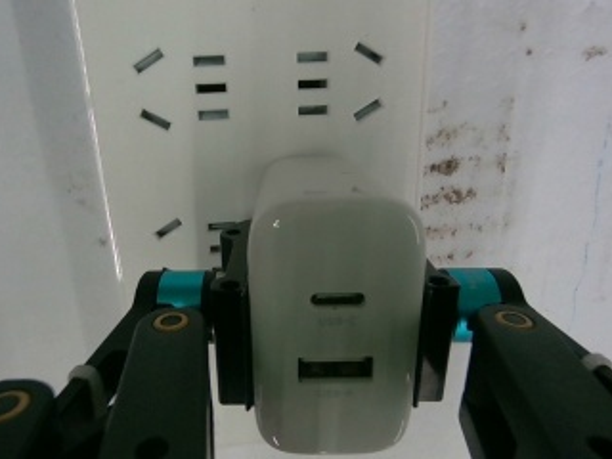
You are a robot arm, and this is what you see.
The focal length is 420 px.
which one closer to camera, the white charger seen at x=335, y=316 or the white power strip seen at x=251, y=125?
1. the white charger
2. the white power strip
1.
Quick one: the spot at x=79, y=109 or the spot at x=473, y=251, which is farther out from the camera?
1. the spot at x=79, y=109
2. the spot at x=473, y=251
2.
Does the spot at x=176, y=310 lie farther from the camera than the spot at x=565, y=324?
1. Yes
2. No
2.
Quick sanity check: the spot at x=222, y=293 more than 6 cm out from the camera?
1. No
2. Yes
2.
